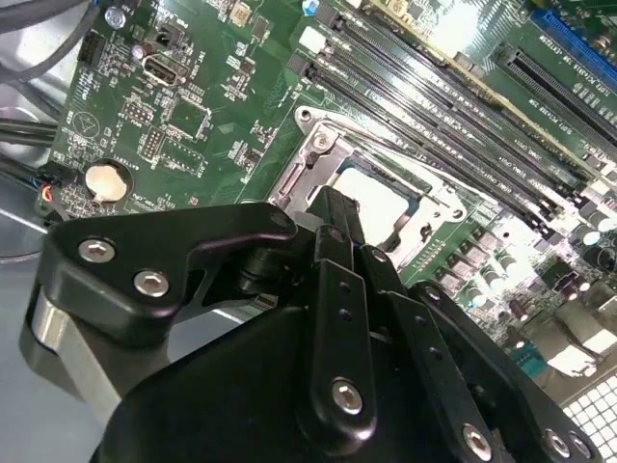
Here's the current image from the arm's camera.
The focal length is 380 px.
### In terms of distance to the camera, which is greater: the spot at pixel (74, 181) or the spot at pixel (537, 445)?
The spot at pixel (74, 181)

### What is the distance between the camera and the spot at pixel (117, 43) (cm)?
Approx. 16.4 cm

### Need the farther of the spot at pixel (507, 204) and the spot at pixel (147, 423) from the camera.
The spot at pixel (507, 204)

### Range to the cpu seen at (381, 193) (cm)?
Approx. 18.8 cm

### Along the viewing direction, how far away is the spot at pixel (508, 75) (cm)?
Approx. 16.9 cm

